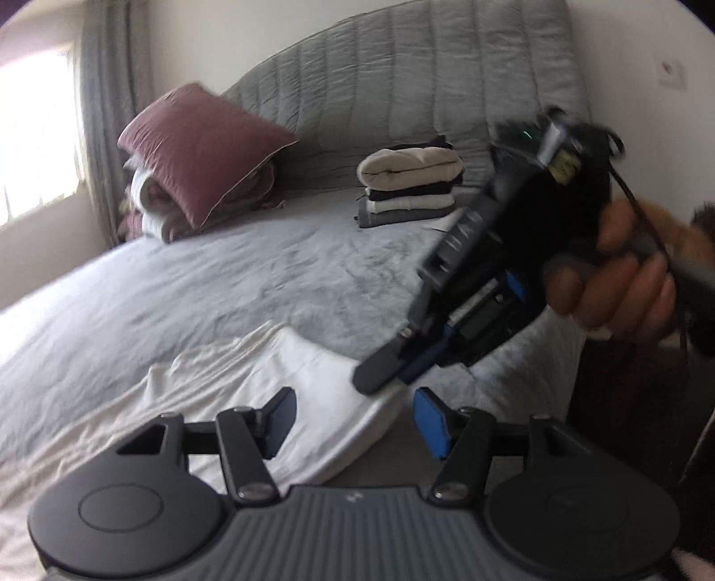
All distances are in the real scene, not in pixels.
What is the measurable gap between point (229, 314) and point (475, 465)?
1.098 ft

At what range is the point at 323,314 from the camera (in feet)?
1.00

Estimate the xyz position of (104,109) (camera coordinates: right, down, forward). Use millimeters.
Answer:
(-1776, -1455, 1517)

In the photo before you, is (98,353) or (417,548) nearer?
(417,548)

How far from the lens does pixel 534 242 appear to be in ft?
0.45

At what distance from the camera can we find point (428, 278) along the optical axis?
0.14 m

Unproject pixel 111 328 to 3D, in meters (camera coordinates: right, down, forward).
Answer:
(-0.358, 0.019, 0.397)

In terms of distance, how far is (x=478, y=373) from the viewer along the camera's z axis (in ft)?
0.68

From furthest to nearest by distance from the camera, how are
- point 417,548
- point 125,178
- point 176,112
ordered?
point 125,178 > point 176,112 > point 417,548

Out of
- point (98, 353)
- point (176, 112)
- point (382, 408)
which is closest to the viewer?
point (382, 408)

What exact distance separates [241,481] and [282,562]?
2.5cm

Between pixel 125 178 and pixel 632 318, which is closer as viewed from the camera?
pixel 632 318

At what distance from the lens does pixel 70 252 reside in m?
1.68

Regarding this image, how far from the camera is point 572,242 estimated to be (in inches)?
5.50

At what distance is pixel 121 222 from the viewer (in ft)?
5.96

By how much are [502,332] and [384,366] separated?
0.07m

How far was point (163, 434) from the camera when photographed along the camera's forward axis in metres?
0.08

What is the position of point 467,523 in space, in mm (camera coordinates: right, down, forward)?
(20, 38, 50)

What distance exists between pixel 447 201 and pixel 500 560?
1.981 ft

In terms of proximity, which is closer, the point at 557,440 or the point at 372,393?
the point at 557,440

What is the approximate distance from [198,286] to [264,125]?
2.128 ft

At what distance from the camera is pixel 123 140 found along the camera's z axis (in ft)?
2.99

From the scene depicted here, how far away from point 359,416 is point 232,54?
187.8 cm
